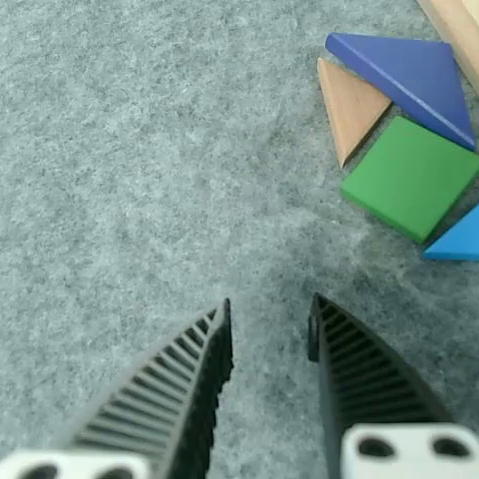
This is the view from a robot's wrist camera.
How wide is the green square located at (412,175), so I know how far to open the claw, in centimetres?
3.2 cm
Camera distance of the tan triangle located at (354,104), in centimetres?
16.4 cm
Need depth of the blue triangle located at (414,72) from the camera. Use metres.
0.158 m
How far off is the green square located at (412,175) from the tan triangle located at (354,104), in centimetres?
3.5 cm
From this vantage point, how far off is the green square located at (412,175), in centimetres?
14.8 cm
